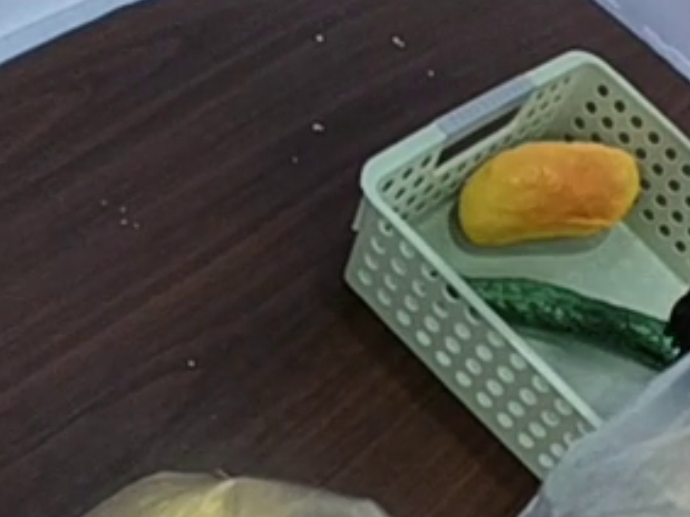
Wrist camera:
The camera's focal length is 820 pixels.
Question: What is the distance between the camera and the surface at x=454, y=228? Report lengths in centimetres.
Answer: 48.8 cm

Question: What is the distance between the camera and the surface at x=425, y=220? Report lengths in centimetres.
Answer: 48.3 cm

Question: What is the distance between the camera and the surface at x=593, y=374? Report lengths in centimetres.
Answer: 45.1 cm

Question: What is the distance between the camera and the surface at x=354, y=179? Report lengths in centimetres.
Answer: 49.9 cm

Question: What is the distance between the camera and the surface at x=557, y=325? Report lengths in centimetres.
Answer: 45.0 cm

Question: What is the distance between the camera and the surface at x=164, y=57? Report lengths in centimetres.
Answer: 52.1 cm

